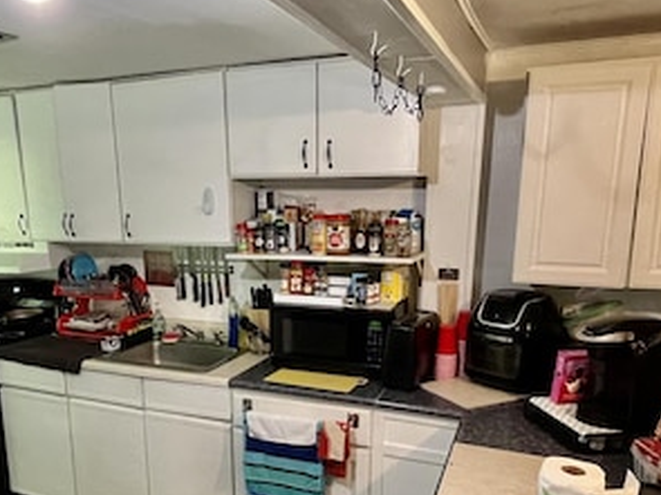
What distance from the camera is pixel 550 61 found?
2.35 metres

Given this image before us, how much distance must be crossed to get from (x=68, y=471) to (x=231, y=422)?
3.44 feet

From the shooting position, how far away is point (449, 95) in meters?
2.23

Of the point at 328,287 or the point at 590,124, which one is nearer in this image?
the point at 590,124

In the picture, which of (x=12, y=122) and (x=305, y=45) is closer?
(x=305, y=45)

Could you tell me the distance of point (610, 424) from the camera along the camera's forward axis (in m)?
1.67

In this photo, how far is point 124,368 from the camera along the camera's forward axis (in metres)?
2.48

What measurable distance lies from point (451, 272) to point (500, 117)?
2.17ft

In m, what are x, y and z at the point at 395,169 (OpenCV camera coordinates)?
(0.25, -0.30, 2.34)

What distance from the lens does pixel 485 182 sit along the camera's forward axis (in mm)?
2468

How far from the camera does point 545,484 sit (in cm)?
91

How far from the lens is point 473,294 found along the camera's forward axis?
98.1 inches

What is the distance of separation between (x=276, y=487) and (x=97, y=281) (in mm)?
1560

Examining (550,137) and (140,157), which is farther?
(140,157)

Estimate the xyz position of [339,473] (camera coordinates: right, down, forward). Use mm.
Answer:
(32, 941, 2180)

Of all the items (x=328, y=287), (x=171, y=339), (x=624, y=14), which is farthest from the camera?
(x=171, y=339)

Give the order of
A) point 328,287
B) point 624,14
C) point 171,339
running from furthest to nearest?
point 171,339 > point 328,287 > point 624,14

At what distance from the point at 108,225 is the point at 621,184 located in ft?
7.49

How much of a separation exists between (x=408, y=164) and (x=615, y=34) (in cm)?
84

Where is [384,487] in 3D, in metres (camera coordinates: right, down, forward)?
(0.21, 0.97, 2.13)

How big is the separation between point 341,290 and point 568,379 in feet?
3.16

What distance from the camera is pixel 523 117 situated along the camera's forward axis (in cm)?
242

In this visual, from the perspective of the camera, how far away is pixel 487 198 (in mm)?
2480
